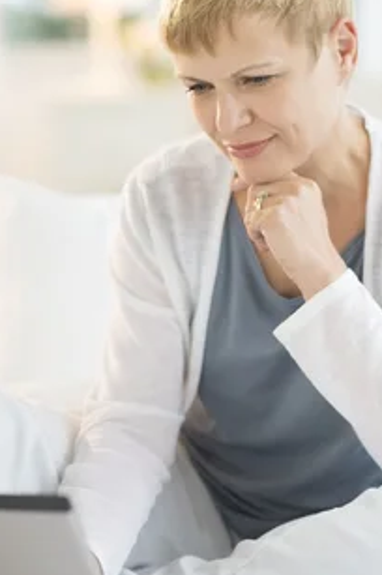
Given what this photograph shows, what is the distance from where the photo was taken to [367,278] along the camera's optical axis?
1.89 m

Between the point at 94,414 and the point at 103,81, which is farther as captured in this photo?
the point at 103,81

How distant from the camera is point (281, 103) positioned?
1.80m

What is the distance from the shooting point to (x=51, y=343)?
260cm

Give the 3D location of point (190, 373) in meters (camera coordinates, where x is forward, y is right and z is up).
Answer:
(1.95, 0.00, -0.10)

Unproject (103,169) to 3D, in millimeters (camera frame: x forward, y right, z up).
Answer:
(3113, -157, 213)

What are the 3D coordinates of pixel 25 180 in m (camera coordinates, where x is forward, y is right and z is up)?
(3.07, -0.30, 0.19)

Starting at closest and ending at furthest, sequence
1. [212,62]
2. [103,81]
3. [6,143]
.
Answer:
1. [212,62]
2. [6,143]
3. [103,81]

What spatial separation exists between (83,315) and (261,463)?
688 millimetres

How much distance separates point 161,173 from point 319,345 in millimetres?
356

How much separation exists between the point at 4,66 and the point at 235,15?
167 centimetres

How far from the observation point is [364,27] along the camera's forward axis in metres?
4.04

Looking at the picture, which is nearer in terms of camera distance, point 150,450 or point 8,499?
point 8,499

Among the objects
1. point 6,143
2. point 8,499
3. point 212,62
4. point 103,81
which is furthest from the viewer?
point 103,81

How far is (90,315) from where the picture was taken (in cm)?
262

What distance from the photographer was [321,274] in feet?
5.80

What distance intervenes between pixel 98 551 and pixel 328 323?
1.08ft

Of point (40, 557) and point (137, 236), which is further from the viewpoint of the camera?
point (137, 236)

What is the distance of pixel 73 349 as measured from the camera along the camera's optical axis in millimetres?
2594

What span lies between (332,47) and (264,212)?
20cm

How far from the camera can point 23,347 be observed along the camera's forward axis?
8.47 feet

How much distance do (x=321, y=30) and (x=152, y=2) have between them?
2.99 meters

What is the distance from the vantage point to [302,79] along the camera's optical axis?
1810mm
